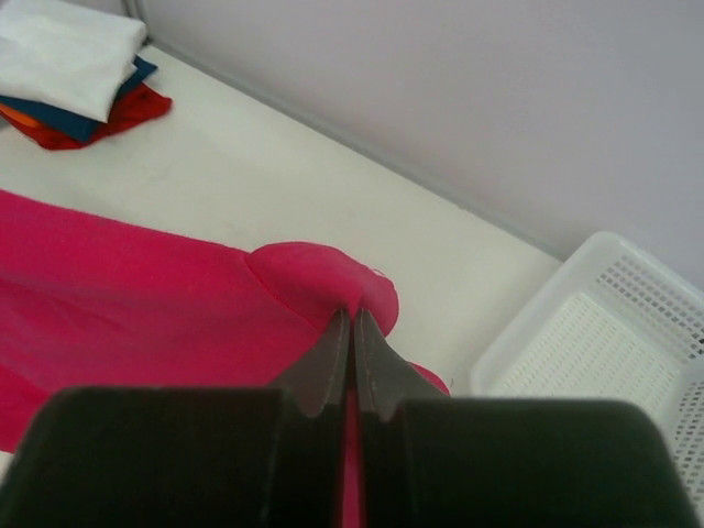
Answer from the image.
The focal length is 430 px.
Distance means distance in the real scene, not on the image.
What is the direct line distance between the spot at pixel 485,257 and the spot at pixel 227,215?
about 41.3 cm
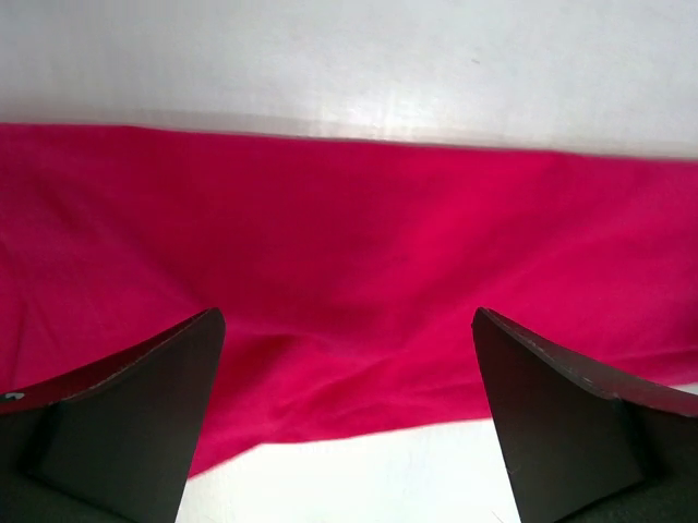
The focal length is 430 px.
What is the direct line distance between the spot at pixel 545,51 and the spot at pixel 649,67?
about 6.1 cm
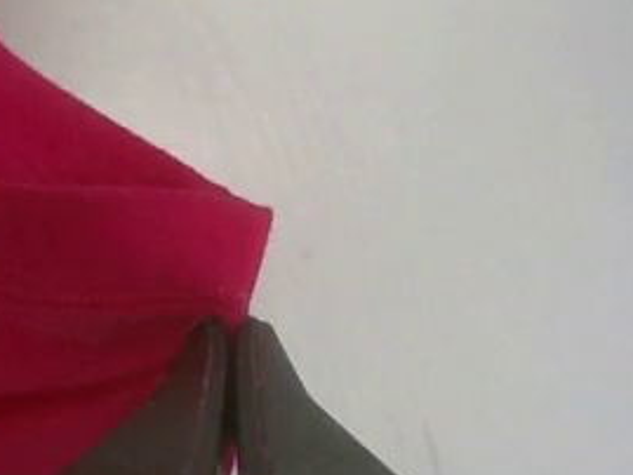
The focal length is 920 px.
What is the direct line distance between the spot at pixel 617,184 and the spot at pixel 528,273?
about 5.4 cm
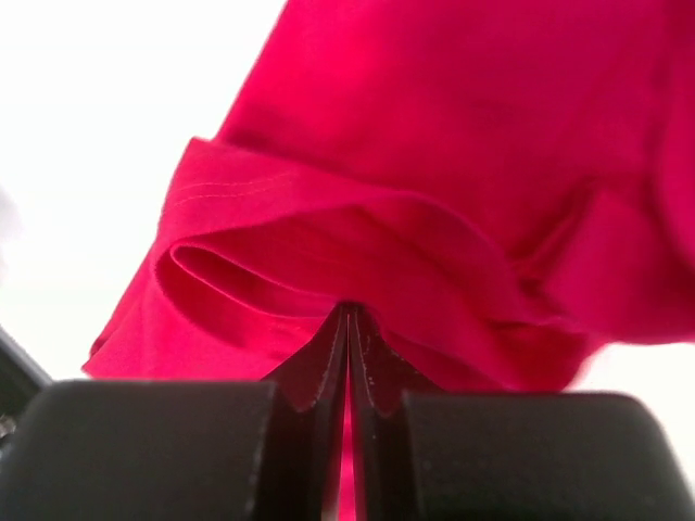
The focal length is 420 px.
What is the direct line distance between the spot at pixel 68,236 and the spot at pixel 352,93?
about 18.2 cm
